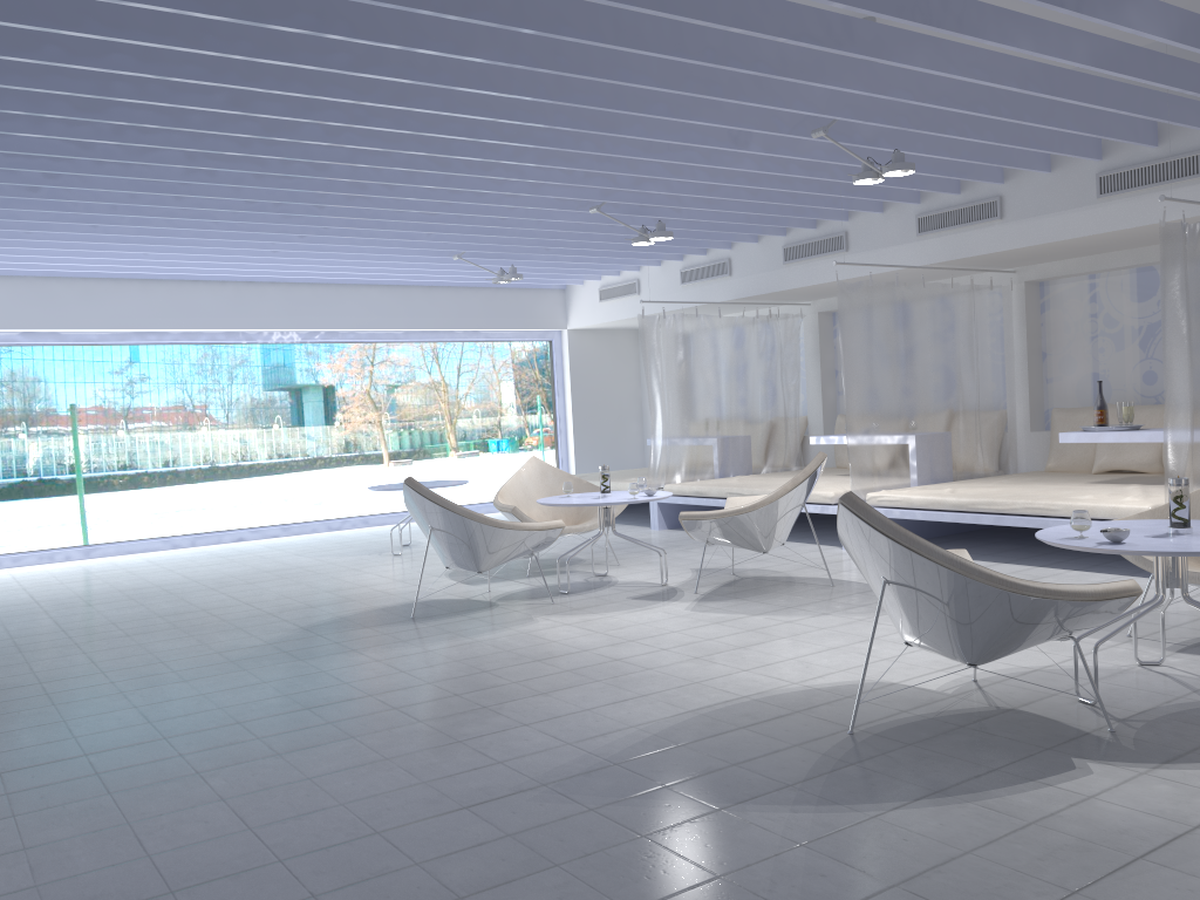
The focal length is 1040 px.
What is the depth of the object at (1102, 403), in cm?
666.3
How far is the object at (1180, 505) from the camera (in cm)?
349.6
